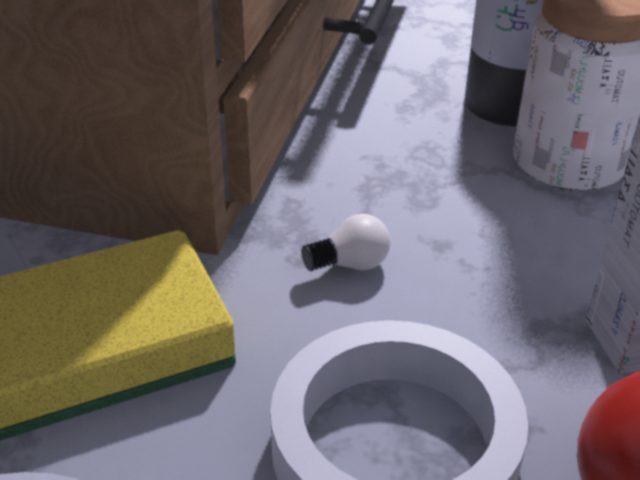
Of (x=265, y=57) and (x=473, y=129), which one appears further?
(x=473, y=129)

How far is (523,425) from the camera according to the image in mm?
359

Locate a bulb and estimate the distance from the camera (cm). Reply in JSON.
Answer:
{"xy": [350, 245], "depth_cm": 45.0}

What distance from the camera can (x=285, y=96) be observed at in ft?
1.682

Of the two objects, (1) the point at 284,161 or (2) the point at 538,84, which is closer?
(2) the point at 538,84

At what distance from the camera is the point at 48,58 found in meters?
0.427

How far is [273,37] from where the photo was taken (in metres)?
0.493

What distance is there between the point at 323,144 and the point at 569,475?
0.861ft

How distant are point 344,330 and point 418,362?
35 millimetres

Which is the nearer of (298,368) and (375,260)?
(298,368)

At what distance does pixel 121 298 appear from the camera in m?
0.409

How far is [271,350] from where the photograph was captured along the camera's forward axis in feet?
1.388

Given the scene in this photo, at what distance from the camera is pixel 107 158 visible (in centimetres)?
45.5

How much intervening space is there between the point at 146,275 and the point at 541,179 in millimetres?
233

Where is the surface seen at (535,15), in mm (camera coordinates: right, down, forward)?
(124, -129, 531)

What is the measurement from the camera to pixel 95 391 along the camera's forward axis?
38.6 cm

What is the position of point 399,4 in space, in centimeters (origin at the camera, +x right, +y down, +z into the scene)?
(6.2, -18.4, 71.8)

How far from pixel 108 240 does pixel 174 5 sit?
5.70 inches
